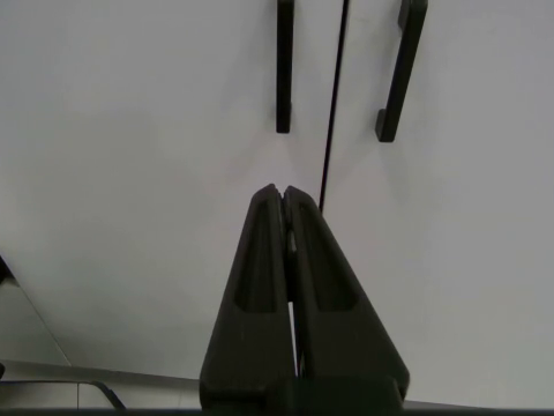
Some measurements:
The distance between the lens and the point at column 428, row 309 is 18.2 inches.
The point at column 537, row 120 appears at a camera distance of 12.0 inches.
In this photo, of the point at column 53, row 20 and the point at column 553, row 178, the more distant one is the point at column 553, row 178.
The z-distance from the camera to the point at column 552, row 215 is 14.3 inches.
As for the point at column 170, row 250 and the point at column 524, row 79, the farther away is the point at column 170, row 250.
distance from the point at column 552, row 215 to the point at column 170, row 250 is roughly 15.1 inches
